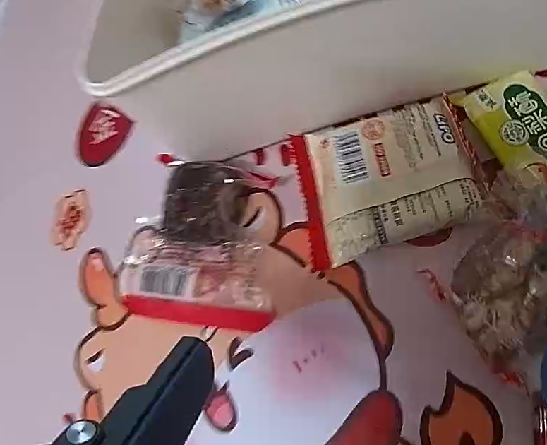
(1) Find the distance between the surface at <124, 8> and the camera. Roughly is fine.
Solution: That's 21 centimetres.
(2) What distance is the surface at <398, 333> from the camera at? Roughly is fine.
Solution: It's 17 centimetres away.
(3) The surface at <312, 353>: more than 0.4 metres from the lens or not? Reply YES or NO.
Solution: NO.
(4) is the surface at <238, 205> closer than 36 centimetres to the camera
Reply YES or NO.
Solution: YES.
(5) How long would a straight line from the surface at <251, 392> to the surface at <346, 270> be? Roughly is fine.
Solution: About 7 centimetres apart.
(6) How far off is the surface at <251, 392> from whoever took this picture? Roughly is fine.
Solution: That's 19 centimetres.
